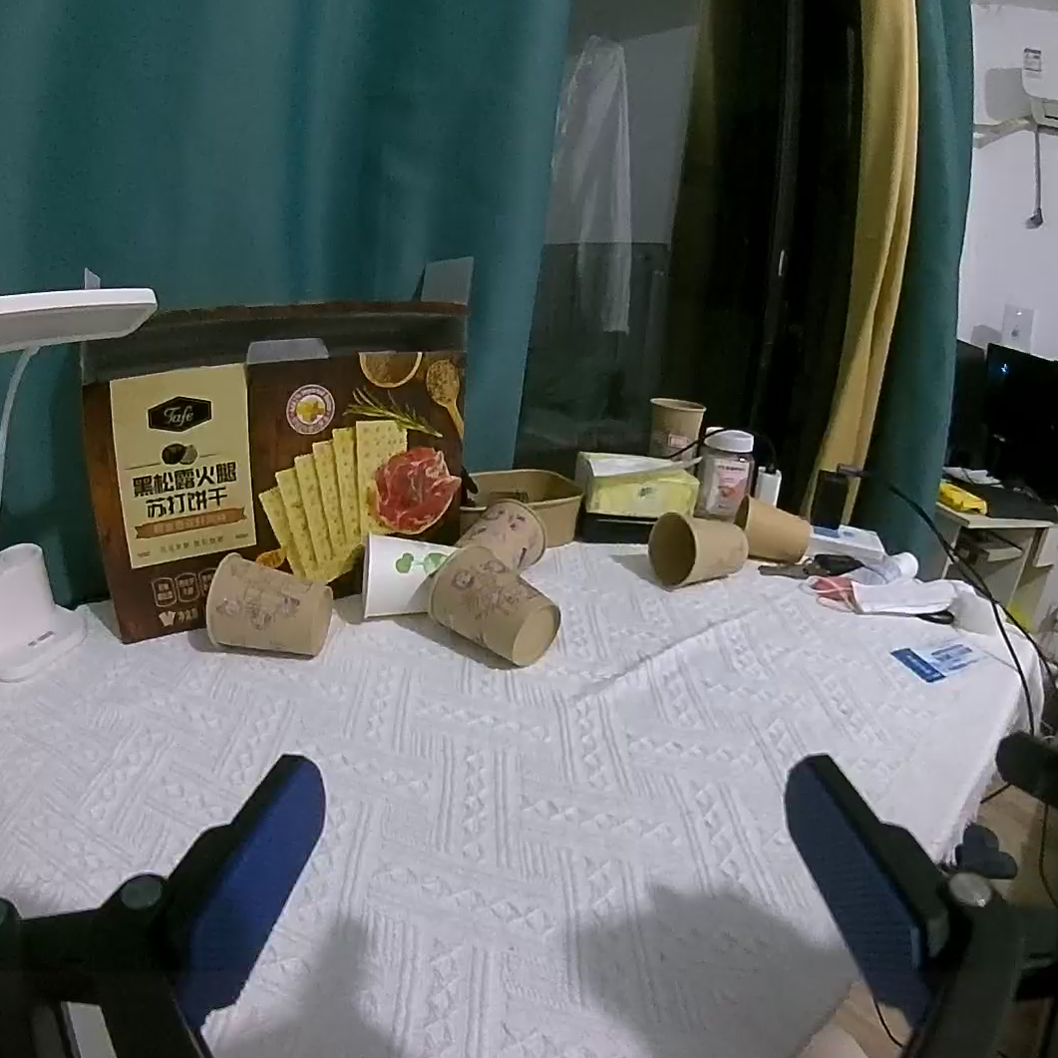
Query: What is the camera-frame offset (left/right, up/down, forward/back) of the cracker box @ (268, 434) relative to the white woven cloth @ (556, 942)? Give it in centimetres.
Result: 22.3 left, 28.3 up and 18.2 forward
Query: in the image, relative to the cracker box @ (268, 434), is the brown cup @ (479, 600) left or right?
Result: right
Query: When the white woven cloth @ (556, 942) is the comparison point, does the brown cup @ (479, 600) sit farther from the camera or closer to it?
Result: farther
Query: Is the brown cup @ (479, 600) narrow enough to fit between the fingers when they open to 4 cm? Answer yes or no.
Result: No.
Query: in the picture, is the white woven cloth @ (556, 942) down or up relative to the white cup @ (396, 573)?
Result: down
